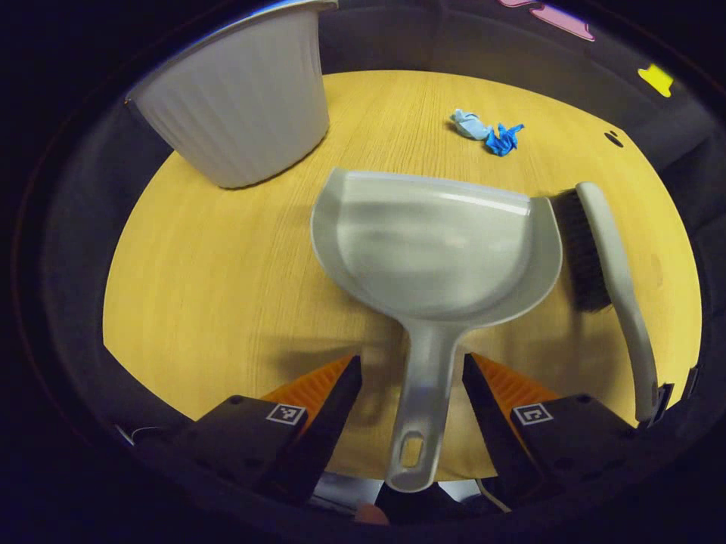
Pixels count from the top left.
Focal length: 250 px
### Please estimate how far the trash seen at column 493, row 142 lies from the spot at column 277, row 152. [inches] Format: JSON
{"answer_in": 9.8}

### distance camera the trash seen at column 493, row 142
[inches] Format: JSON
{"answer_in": 8.9}

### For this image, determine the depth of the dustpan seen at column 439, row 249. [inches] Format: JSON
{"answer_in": 7.6}

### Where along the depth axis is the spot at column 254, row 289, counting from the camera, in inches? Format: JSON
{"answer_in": 8.4}

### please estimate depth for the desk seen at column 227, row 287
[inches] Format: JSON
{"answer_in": 8.6}

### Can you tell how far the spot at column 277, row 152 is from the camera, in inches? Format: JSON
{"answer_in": 8.4}

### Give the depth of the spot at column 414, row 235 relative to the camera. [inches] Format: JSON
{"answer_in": 7.8}

